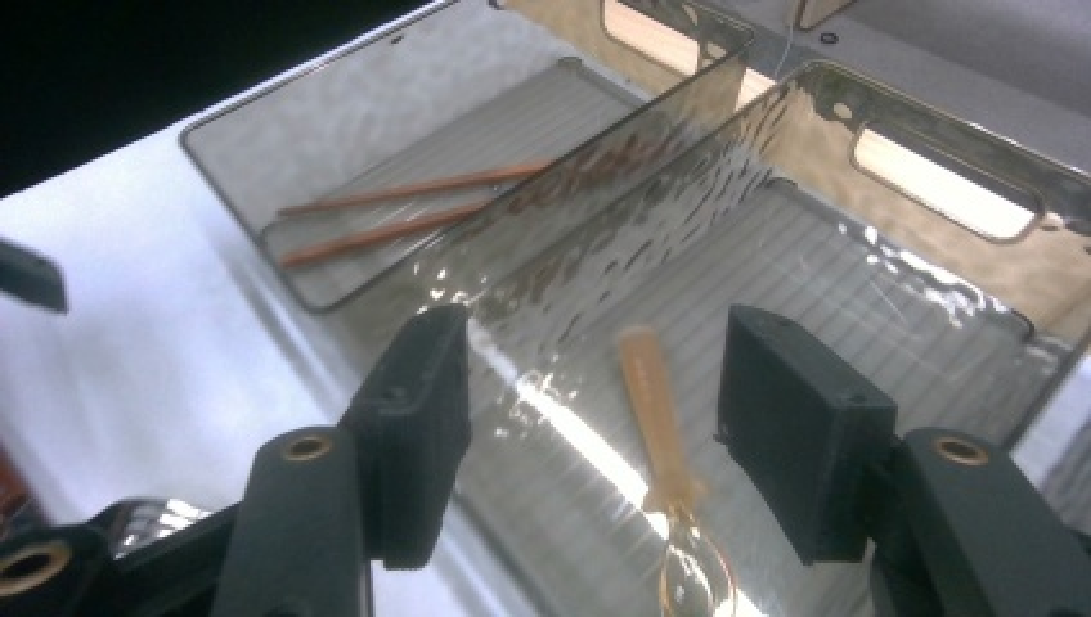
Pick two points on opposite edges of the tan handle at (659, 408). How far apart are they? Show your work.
Actual size ≈ 8.3 cm
Edge pixels: (646, 328), (675, 505)
Size in the image = √((675 - 646)² + (505 - 328)²) = 179 px
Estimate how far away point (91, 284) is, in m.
0.32
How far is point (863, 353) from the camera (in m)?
0.26
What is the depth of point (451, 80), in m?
0.36
